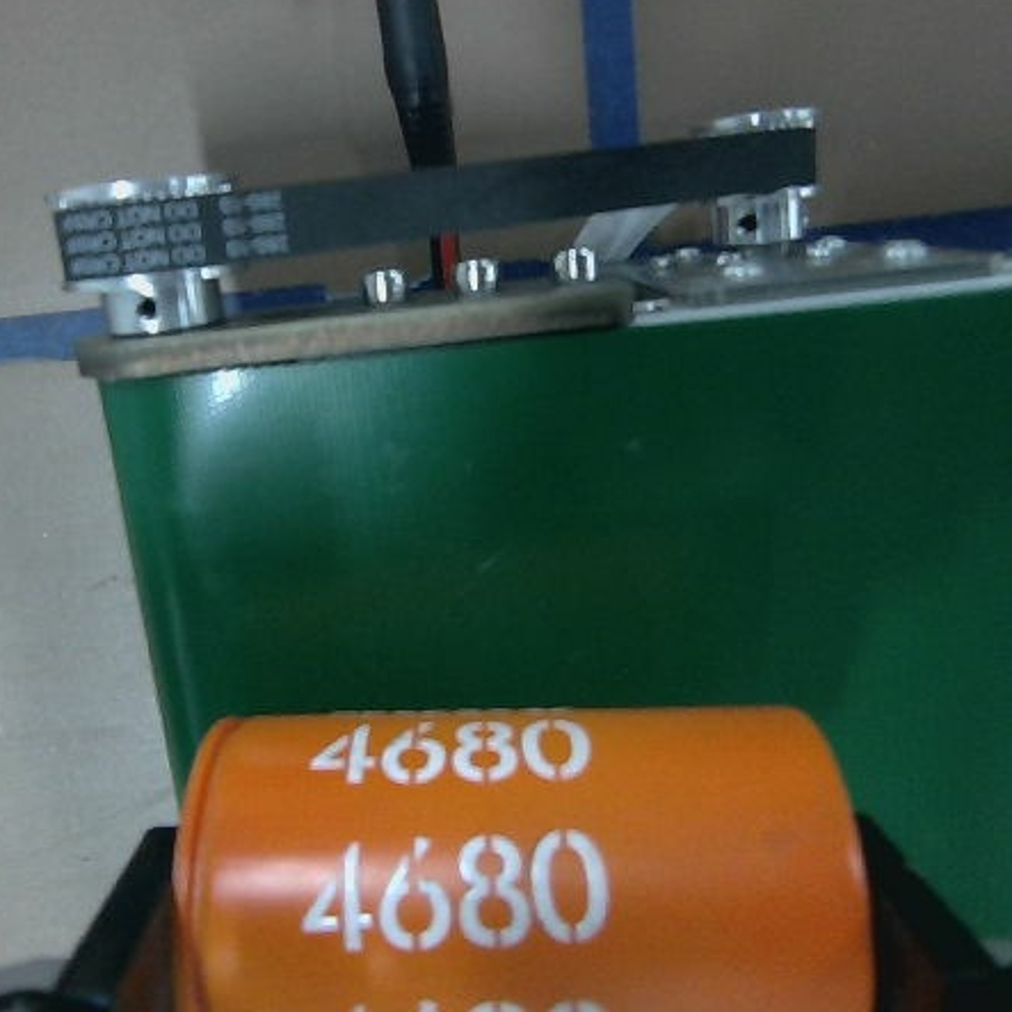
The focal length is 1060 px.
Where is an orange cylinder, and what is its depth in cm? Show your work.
Location: (487, 862)
Endpoints: (177, 860), (860, 860)
Apparent size = 860 - 177 = 683 px
True size ≈ 8.1 cm
Depth = focal length * true size / apparent size = 1060 * 8.1 / 683 = 12.6 cm
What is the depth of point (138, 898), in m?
0.125
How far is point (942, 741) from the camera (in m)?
0.172
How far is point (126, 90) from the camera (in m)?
0.208
